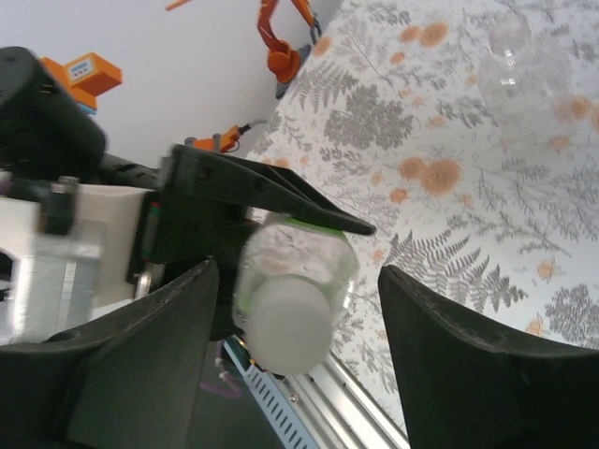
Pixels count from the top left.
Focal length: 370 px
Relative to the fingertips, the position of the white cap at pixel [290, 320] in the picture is lower.
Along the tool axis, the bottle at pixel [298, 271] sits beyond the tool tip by 0.2 inches.
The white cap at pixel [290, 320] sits 1.0 inches from the gripper's fingertips.
